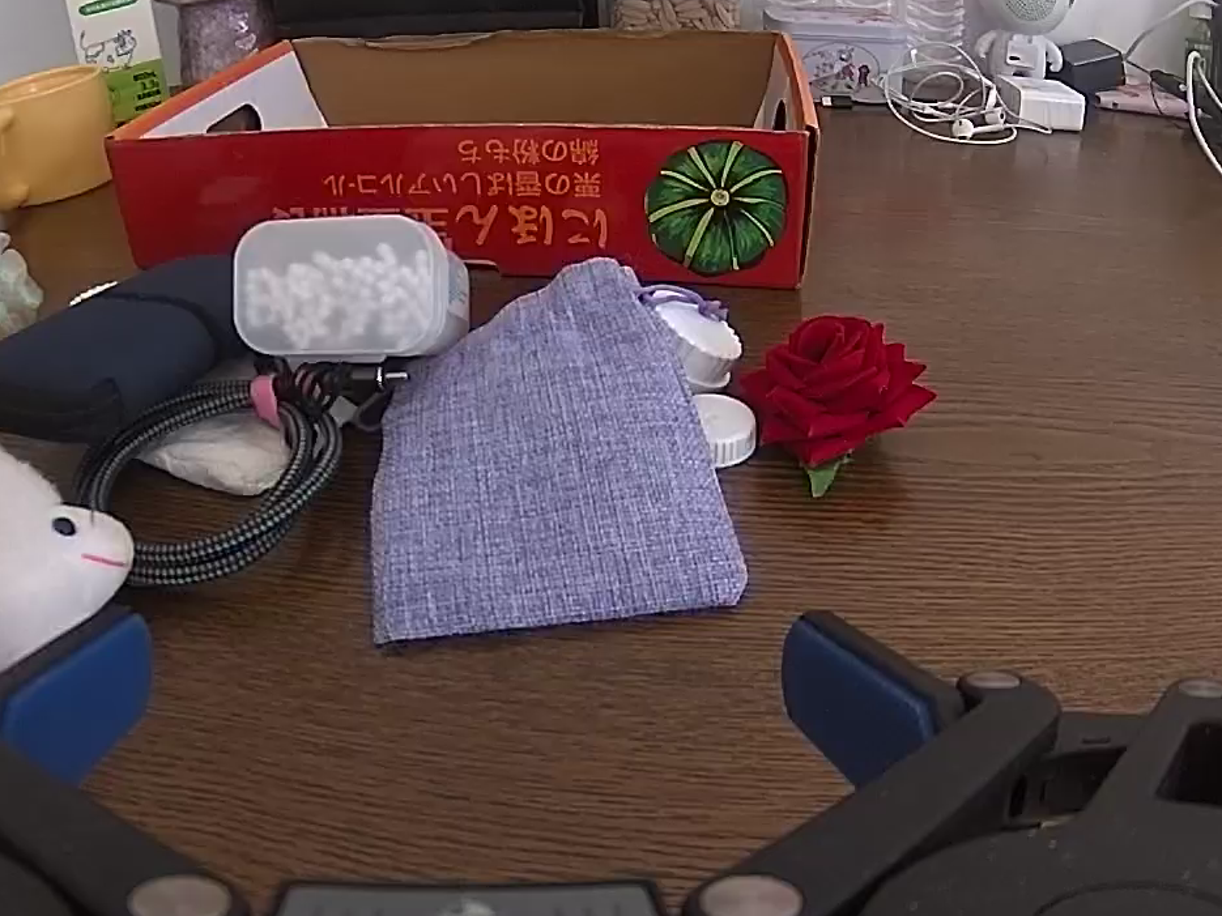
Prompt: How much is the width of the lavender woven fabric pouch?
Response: around 9.4 centimetres

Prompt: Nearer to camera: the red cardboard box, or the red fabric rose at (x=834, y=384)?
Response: the red fabric rose

